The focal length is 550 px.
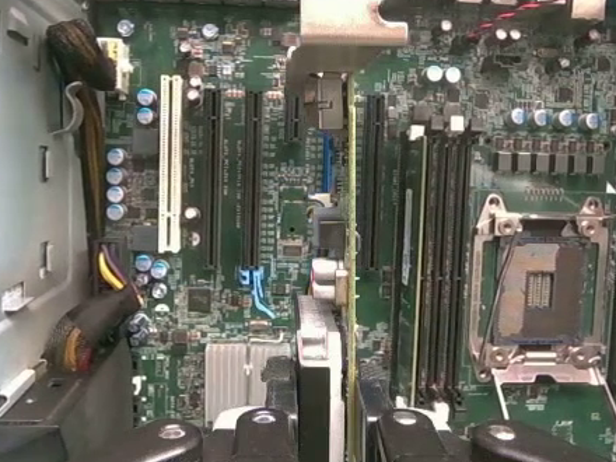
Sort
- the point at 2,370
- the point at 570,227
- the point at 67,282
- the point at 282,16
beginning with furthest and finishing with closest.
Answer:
the point at 570,227 → the point at 282,16 → the point at 67,282 → the point at 2,370

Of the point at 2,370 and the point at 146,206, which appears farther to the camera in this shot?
the point at 146,206

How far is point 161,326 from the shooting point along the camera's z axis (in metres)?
0.28

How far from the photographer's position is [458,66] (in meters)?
0.29

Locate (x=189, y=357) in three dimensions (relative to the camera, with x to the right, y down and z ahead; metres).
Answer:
(-0.062, 0.066, 0.288)

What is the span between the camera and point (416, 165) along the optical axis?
266 mm

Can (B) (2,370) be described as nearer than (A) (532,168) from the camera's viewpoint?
Yes

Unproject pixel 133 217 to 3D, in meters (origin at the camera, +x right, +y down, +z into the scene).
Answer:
(-0.088, -0.007, 0.276)

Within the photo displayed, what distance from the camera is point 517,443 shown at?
10.0 cm

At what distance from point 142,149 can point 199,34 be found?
6.4cm

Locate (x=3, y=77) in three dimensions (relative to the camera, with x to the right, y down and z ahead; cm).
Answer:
(-10.0, -5.1, 17.6)

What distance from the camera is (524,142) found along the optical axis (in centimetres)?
29.4

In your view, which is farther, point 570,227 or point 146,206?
point 570,227

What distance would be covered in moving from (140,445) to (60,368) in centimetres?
13.8

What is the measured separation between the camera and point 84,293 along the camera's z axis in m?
0.27

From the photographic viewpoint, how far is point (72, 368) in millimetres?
215

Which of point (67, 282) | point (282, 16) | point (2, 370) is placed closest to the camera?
point (2, 370)

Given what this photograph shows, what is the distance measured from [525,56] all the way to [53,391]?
10.65 inches

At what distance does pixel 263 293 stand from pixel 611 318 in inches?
7.61

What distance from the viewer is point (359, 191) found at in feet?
0.95

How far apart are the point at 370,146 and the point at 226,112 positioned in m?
0.07

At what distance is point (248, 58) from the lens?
0.27 m

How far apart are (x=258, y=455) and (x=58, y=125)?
0.19m
